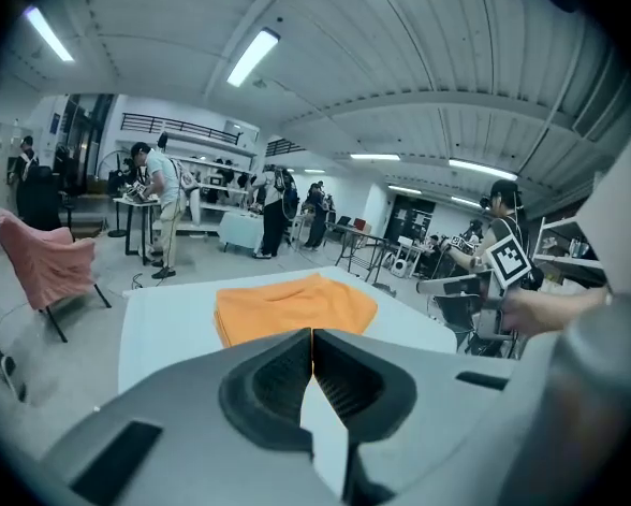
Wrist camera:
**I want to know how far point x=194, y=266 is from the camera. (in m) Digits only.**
1.77

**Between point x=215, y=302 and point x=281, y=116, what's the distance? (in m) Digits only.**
4.16

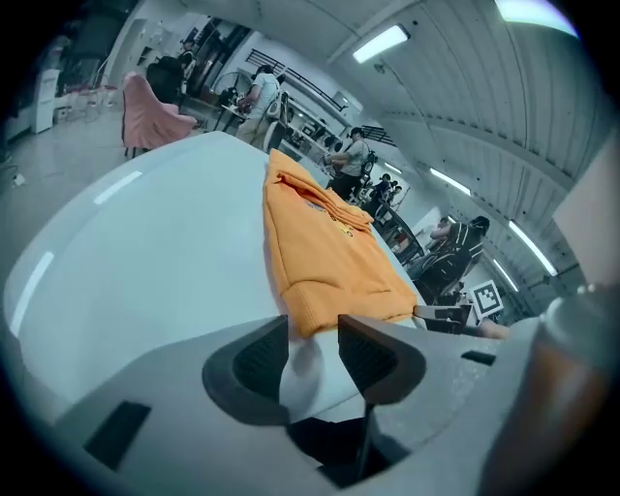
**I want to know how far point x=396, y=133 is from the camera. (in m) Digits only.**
3.16

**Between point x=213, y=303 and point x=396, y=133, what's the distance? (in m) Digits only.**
5.03

